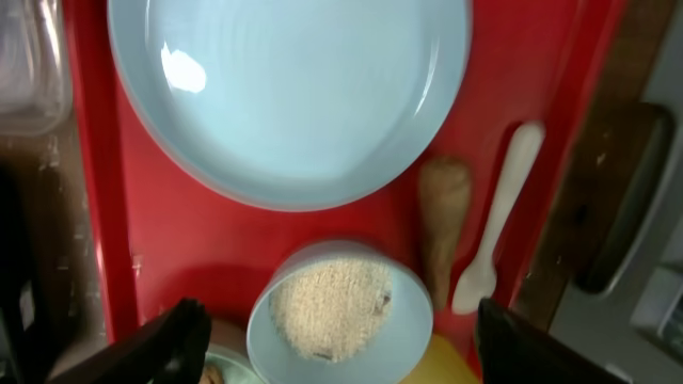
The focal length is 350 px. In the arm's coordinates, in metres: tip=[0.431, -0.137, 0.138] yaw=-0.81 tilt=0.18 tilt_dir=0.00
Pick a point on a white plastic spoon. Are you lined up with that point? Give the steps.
White plastic spoon: at (475, 287)
Going straight down, the gripper lands at: (313, 180)
Error right in the picture ≈ 0.125 m
Error up in the picture ≈ -0.091 m
Picture right, in the arm's axes = (cos(yaw), sin(yaw)) = (cos(-0.81), sin(-0.81)) = (0.689, -0.724)
Picture up, in the arm's axes = (-sin(yaw), cos(yaw)) = (0.724, 0.689)
Move = error right · picture right + error up · picture up = 0.125 · (0.689, -0.724) + (-0.091) · (0.724, 0.689) = (0.020, -0.153) m
Target = tip + move = (0.431, -0.137) + (0.020, -0.153) = (0.451, -0.290) m
Distance to move = √(0.020² + (-0.153)²) = 0.154 m
Lined up (within 0.02 m)? 0.154 ≥ 0.02, so no
